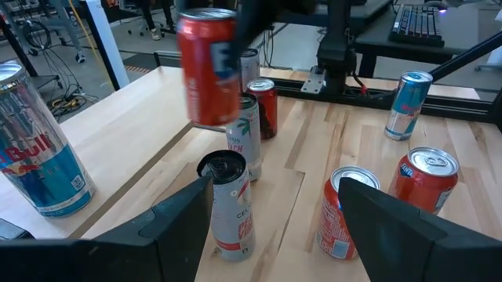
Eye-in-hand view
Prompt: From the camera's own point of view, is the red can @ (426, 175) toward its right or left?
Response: right

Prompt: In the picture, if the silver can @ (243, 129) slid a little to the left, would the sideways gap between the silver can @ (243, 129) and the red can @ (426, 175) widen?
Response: yes

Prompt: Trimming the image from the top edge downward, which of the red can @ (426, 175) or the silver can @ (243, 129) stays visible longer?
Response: the red can

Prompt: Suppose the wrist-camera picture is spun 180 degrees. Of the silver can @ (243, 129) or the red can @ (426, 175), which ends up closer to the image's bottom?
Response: the silver can

